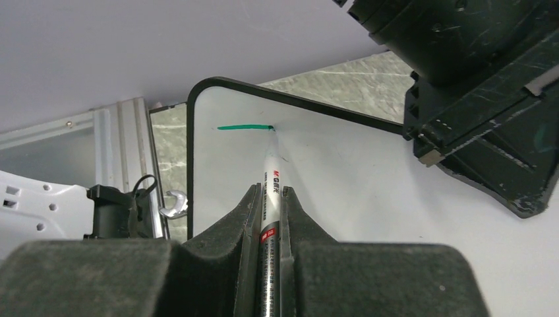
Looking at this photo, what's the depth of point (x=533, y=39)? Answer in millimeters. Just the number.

100

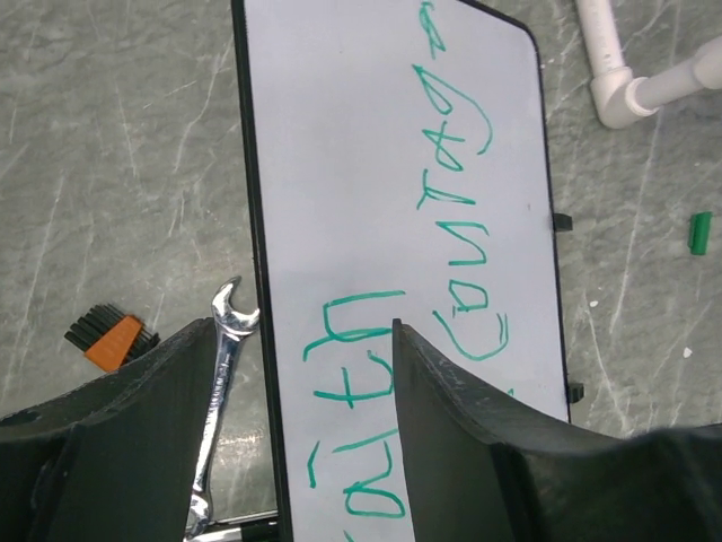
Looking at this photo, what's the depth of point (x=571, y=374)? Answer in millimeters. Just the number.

467

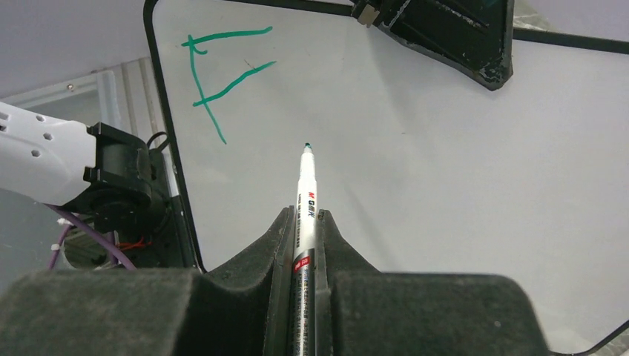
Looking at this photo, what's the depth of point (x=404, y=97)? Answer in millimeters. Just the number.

208

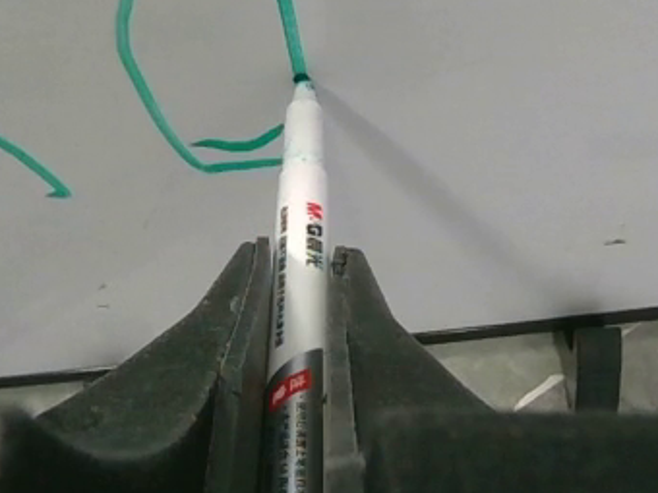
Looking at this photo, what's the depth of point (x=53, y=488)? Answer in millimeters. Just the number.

45

